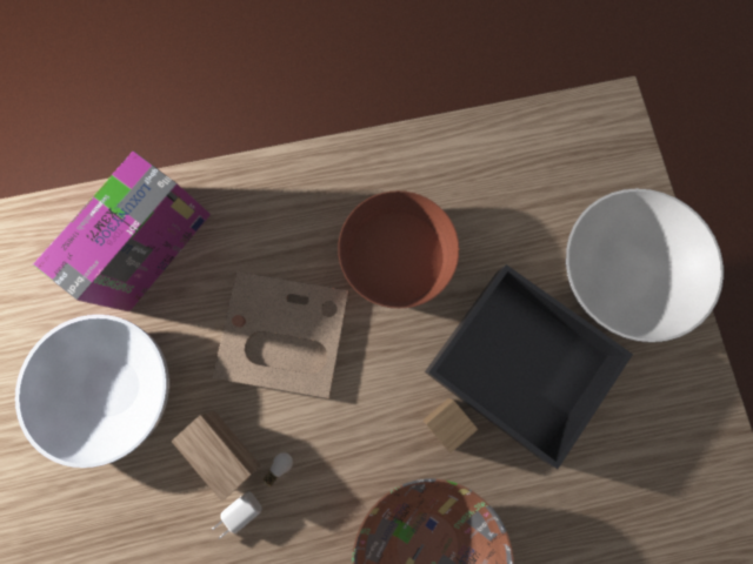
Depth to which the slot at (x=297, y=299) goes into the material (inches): 0.5 inches
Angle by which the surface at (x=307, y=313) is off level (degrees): 0°
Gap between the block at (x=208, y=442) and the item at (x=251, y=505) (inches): 0.4 inches
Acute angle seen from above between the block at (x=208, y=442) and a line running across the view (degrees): 47°
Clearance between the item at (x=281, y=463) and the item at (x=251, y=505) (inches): 0.9 inches
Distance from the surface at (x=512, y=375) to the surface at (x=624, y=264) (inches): 8.1 inches
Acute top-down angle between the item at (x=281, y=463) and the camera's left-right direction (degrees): 51°
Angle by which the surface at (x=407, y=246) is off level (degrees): 0°
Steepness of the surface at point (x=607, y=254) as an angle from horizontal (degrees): 0°
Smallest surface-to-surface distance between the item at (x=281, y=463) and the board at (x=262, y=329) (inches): 2.8 inches
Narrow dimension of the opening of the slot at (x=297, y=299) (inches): 0.4 inches
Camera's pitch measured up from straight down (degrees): 10°
